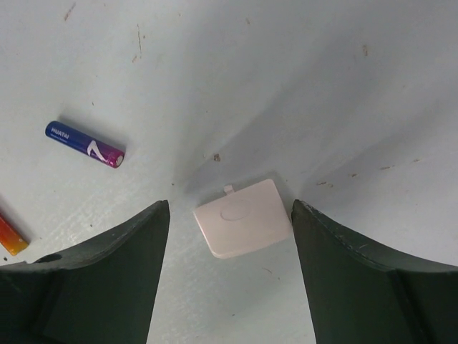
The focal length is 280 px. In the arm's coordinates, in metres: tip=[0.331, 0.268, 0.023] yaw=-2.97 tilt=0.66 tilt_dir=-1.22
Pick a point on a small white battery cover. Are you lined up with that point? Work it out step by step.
Small white battery cover: pixel (245, 221)
Where the gripper would land if lowered vertically: (231, 201)
Offset right in the image ≈ 0.007 m
Offset up in the image ≈ -0.011 m
Image right, in the arm's axes = (cos(yaw), sin(yaw)) = (cos(-2.97), sin(-2.97)) = (-0.985, -0.171)
Image up, in the arm's axes = (-sin(yaw), cos(yaw)) = (0.171, -0.985)
Move = offset right × image right + offset up × image up = 0.007 × (-0.985, -0.171) + (-0.011) × (0.171, -0.985) = (-0.009, 0.010) m
Goal = tip + move = (0.331, 0.268) + (-0.009, 0.010) = (0.322, 0.278) m
Length of the move = √((-0.009)² + 0.010²) = 0.013 m
Lined up (within 0.02 m)? 0.013 < 0.02, so yes
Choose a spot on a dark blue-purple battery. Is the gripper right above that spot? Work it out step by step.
Dark blue-purple battery: pixel (102, 152)
Where the gripper would land if lowered vertically: (231, 201)
Offset right in the image ≈ -0.070 m
Offset up in the image ≈ 0.027 m
Image right, in the arm's axes = (cos(yaw), sin(yaw)) = (cos(-2.97), sin(-2.97)) = (-0.985, -0.171)
Image up, in the arm's axes = (-sin(yaw), cos(yaw)) = (0.171, -0.985)
Move = offset right × image right + offset up × image up = -0.070 × (-0.985, -0.171) + 0.027 × (0.171, -0.985) = (0.074, -0.015) m
Goal = tip + move = (0.331, 0.268) + (0.074, -0.015) = (0.405, 0.253) m
Length of the move = √(0.074² + (-0.015)²) = 0.076 m
Lined up (within 0.02 m)? 0.076 ≥ 0.02, so no
